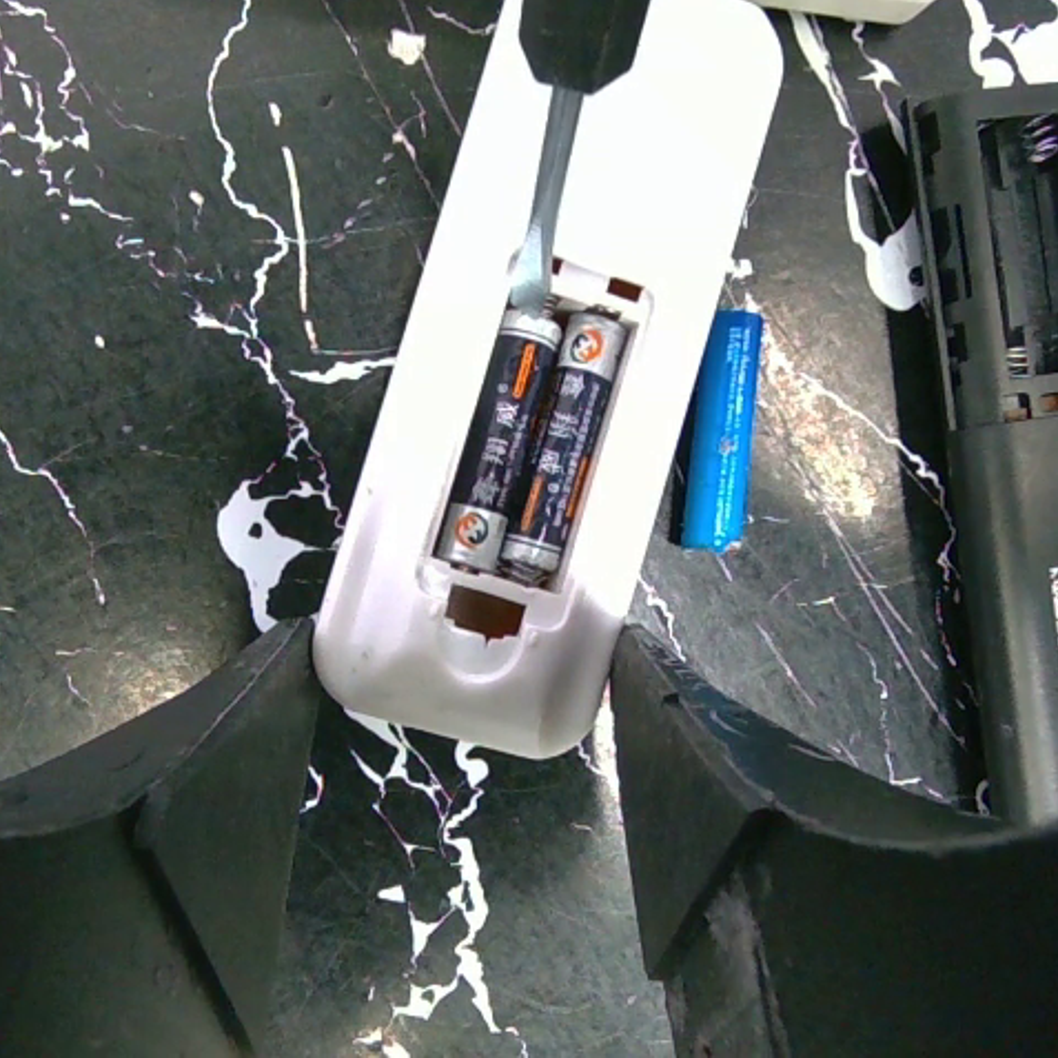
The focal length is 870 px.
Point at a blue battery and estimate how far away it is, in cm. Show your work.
Position in the image: (717, 426)
Opposite edges: (710, 551), (735, 310)
Span in pixels = sqrt((735 - 710)**2 + (551 - 310)**2) = 242 px
Real span ~ 4.2 cm
Depth = focal length * real span / span in pixels = 870 * 4.2 / 242 = 15.1 cm
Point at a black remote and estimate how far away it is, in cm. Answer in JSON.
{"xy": [1045, 504], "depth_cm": 15.4}
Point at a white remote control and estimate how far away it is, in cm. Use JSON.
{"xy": [646, 127], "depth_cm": 13.7}
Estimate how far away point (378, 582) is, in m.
0.14
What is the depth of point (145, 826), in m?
0.07
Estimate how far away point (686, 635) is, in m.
0.16
